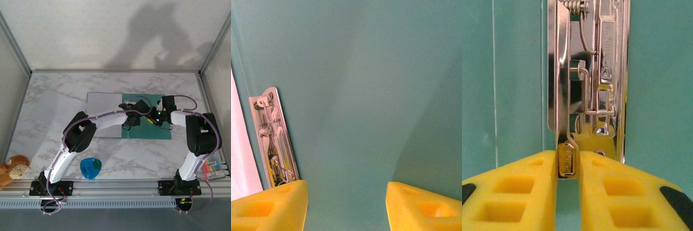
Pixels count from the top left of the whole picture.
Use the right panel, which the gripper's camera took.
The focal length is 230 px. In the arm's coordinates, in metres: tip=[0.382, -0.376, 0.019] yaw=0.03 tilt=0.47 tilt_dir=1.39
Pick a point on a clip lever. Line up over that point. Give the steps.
Clip lever: pixel (568, 153)
Going straight down, the gripper lands at: (568, 162)
Error right in the image ≈ -0.001 m
Error up in the image ≈ 0.005 m
Image right, in the arm's axes = (cos(yaw), sin(yaw)) = (cos(0.03), sin(0.03)) = (1.000, 0.030)
Image up, in the arm's axes = (-sin(yaw), cos(yaw)) = (-0.030, 1.000)
Move = error right * image right + error up * image up = -0.001 * (1.000, 0.030) + 0.005 * (-0.030, 1.000) = (-0.001, 0.005) m
Target = tip + move = (0.382, -0.376) + (-0.001, 0.005) = (0.381, -0.371) m
Length of the move = sqrt((-0.001)^2 + 0.005^2) = 0.005 m
Already lined up (within 0.02 m)? 0.005 < 0.02, so yes
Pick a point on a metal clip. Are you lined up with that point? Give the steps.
Metal clip: pixel (604, 59)
Going straight down, the gripper lands at: (568, 162)
Error right in the image ≈ 0.013 m
Error up in the image ≈ 0.044 m
Image right, in the arm's axes = (cos(yaw), sin(yaw)) = (cos(0.03), sin(0.03)) = (1.000, 0.030)
Image up, in the arm's axes = (-sin(yaw), cos(yaw)) = (-0.030, 1.000)
Move = error right * image right + error up * image up = 0.013 * (1.000, 0.030) + 0.044 * (-0.030, 1.000) = (0.012, 0.044) m
Target = tip + move = (0.382, -0.376) + (0.012, 0.044) = (0.394, -0.332) m
Length of the move = sqrt(0.012^2 + 0.044^2) = 0.046 m
Lined up (within 0.02 m)? 0.046 >= 0.02, so no
